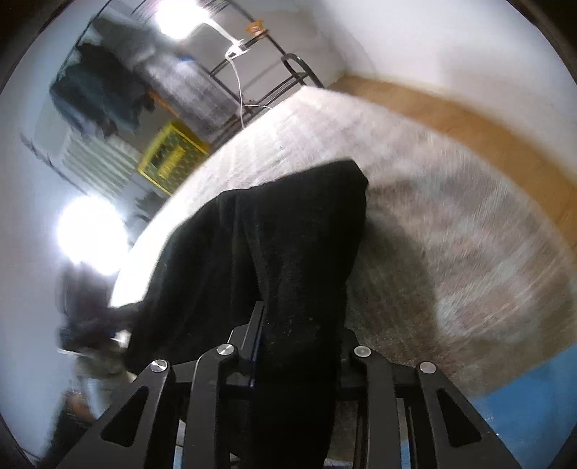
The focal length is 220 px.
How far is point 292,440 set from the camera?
6.8 centimetres

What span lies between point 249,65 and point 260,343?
152.2 cm

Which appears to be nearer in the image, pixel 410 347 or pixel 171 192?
pixel 410 347

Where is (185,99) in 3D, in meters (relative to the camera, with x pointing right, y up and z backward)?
(-0.427, 0.616, -0.696)

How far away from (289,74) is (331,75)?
11.91 inches

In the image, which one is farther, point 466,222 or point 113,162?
point 113,162

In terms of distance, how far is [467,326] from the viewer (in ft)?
0.285

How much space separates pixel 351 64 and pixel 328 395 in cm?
161.6

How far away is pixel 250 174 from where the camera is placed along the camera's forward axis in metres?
0.352

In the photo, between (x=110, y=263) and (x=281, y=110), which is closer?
(x=281, y=110)

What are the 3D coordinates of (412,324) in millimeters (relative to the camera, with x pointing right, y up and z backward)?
(71, -43, -109)

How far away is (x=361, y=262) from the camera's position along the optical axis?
155 millimetres

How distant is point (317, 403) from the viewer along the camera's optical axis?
0.074 metres

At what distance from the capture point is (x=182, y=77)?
664 mm

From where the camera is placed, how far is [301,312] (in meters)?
0.102

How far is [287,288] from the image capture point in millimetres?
115

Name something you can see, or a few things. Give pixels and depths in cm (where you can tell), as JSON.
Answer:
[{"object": "clothes rack", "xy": [119, 83]}, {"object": "yellow crate", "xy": [170, 159], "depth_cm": 98.5}]

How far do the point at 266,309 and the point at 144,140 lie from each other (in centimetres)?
137.4
